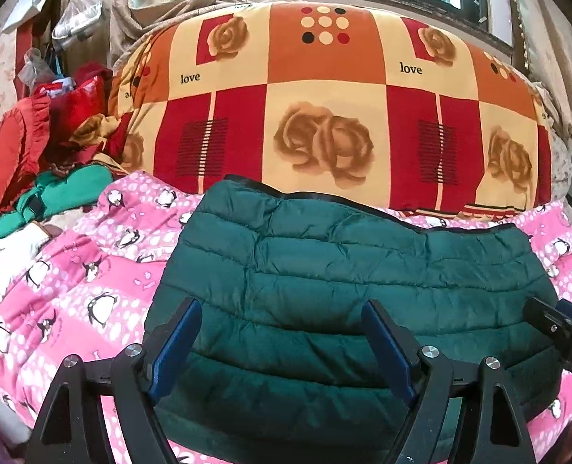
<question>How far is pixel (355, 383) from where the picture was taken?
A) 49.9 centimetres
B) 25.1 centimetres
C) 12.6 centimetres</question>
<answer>C</answer>
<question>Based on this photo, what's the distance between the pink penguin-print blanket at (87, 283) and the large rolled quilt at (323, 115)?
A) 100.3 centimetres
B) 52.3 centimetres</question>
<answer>B</answer>
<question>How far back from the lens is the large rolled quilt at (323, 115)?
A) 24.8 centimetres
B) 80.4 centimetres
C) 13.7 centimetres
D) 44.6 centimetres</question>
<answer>D</answer>
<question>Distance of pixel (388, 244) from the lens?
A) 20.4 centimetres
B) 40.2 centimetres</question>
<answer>A</answer>
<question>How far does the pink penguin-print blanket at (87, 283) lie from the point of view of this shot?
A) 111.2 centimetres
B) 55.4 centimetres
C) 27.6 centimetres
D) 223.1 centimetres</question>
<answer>C</answer>
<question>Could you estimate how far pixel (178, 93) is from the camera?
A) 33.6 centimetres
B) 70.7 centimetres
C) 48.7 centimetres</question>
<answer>C</answer>
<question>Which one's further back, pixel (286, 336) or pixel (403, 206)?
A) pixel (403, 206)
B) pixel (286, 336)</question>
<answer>A</answer>
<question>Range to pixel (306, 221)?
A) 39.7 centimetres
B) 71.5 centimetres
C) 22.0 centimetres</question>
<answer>C</answer>
